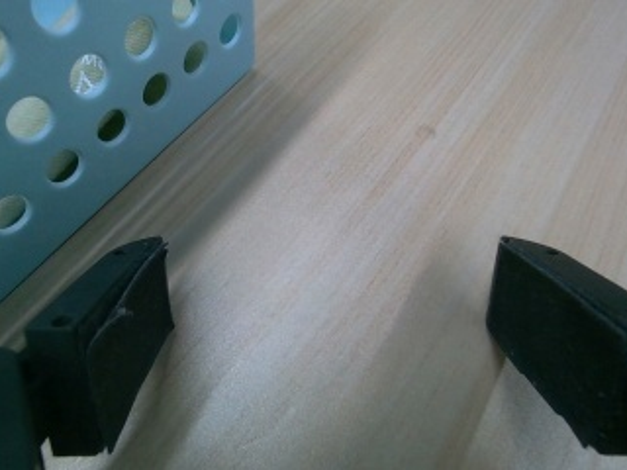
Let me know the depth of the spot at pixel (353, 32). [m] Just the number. 0.158
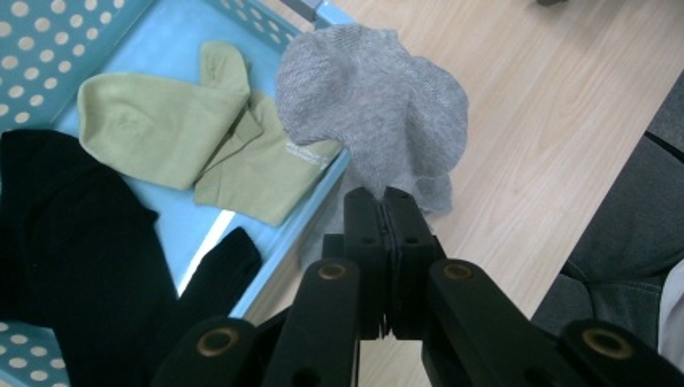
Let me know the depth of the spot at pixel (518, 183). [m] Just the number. 0.297
